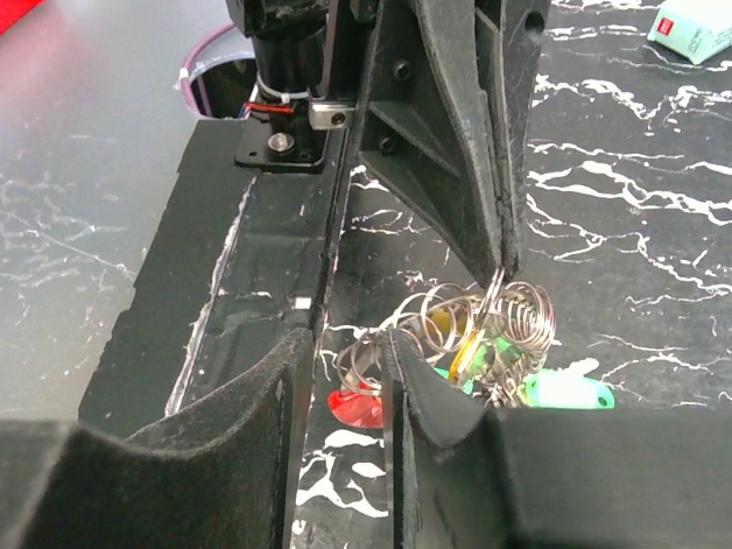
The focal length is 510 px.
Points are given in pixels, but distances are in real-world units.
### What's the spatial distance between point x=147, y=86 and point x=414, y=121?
36.8 cm.

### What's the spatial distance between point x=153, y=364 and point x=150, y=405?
2.5 cm.

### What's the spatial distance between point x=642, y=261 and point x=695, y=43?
25.5 cm.

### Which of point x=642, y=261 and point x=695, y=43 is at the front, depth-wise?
Point x=642, y=261.

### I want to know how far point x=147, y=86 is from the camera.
45.7 cm.

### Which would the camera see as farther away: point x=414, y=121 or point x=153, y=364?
Point x=153, y=364.

